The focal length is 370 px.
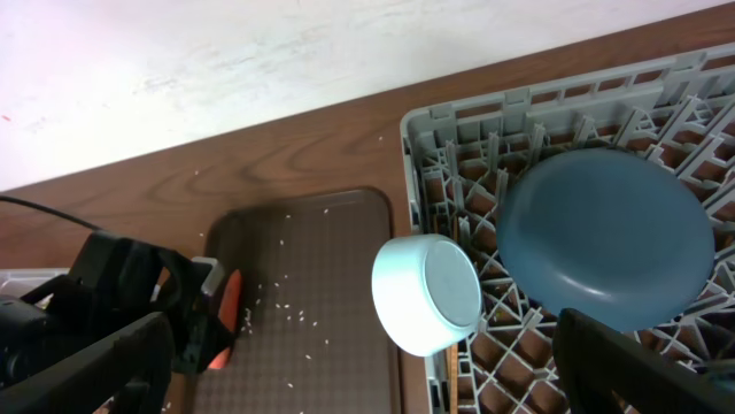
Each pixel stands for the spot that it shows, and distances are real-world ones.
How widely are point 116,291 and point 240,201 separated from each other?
304mm

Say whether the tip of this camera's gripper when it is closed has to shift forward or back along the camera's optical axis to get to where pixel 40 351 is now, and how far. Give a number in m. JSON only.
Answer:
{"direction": "forward", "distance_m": 0.182}

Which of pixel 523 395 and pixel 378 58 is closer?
pixel 523 395

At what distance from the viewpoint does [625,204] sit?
0.36m

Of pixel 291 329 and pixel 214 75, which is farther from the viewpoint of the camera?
pixel 214 75

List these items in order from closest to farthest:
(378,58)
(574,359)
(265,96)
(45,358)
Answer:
(574,359)
(45,358)
(378,58)
(265,96)

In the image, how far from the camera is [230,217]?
2.041 feet

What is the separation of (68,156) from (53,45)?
29.8 centimetres

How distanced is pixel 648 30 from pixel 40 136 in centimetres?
104.5

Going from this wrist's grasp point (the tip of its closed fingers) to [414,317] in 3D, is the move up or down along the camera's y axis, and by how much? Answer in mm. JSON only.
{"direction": "down", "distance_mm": 63}

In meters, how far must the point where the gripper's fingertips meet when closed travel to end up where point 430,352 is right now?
0.27

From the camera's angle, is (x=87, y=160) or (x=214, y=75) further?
(x=87, y=160)

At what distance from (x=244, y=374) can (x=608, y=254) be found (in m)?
0.46

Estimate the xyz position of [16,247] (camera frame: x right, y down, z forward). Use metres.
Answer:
(-0.700, 0.086, 0.745)

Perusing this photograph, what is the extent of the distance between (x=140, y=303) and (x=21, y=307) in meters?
0.09

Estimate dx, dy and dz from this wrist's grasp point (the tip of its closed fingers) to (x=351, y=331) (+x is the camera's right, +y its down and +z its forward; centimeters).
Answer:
(-1.5, 13.1, 39.4)

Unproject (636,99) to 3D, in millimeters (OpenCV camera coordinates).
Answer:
(346, -134, 468)

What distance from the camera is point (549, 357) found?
1.353 ft

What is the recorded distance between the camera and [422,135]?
0.52 metres

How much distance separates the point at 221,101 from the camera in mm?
642

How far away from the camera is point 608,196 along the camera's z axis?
0.37m

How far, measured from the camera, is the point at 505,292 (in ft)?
1.48

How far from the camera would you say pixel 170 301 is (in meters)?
0.42

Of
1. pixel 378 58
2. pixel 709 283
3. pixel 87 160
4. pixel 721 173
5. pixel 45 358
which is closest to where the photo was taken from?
pixel 45 358

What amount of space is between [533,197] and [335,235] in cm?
27.8

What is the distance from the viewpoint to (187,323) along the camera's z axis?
1.389 feet

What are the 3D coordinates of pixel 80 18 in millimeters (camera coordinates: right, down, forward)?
(-378, -248, 493)
